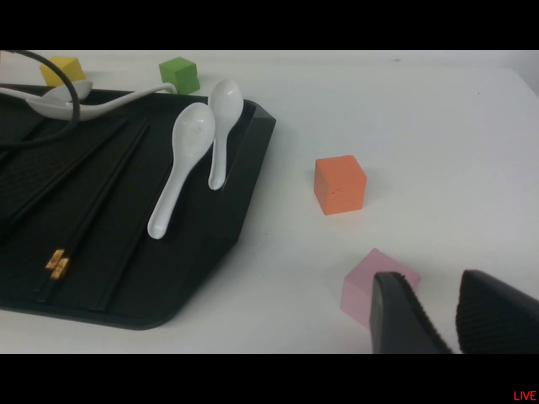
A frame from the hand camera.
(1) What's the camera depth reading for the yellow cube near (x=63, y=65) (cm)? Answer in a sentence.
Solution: It's roughly 52.7 centimeters from the lens.
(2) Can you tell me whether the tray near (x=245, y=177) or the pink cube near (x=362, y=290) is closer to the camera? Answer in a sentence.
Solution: The pink cube is closest.
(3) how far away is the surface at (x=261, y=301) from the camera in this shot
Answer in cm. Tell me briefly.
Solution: About 28.1 centimeters.
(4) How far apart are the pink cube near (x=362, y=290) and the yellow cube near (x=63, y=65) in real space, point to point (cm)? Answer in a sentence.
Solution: I get 51.3 centimeters.
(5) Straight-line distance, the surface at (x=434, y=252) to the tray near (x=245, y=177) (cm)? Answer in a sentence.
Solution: I get 17.5 centimeters.
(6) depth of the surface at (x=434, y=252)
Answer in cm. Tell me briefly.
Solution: Approximately 30.3 centimeters.
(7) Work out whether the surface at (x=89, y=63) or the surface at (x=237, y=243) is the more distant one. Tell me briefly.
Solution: The surface at (x=89, y=63), I'd say.
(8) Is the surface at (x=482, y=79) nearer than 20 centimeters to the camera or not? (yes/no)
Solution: No.
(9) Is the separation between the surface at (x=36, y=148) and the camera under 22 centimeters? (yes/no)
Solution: No.
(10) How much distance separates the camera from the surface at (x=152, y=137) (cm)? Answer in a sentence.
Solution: It's 45.1 centimeters away.
